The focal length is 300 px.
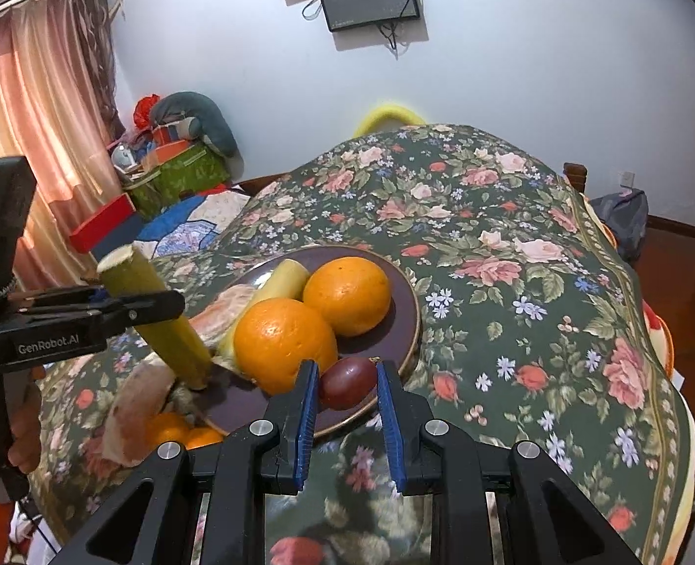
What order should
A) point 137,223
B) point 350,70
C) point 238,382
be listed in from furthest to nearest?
1. point 350,70
2. point 137,223
3. point 238,382

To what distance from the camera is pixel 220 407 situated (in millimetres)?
190

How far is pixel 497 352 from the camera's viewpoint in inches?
7.24

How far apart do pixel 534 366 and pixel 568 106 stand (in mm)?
1412

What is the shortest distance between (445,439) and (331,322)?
0.133m

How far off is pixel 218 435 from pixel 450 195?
0.433m

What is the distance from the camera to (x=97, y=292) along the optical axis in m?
0.159

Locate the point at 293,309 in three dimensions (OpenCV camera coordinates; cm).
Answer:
(-3.0, 1.5, 17.0)

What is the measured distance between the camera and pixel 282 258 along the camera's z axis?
0.302 m

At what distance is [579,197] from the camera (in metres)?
0.394

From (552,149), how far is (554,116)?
168 millimetres

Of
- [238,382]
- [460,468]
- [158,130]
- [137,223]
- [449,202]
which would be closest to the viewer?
[460,468]

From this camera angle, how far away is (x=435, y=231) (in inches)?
13.64

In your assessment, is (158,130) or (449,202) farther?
(158,130)

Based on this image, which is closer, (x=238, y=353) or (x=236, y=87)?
(x=238, y=353)

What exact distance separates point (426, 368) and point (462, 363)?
25mm

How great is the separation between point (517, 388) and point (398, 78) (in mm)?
1362

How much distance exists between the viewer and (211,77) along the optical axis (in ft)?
4.182

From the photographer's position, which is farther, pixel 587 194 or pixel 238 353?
pixel 587 194

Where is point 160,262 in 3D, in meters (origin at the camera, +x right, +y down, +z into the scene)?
(-0.295, -0.035, 0.417)

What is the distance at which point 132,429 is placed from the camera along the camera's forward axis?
0.560ft

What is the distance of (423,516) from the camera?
11.6 centimetres

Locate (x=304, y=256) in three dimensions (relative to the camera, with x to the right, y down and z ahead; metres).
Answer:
(-0.042, -0.026, 0.295)
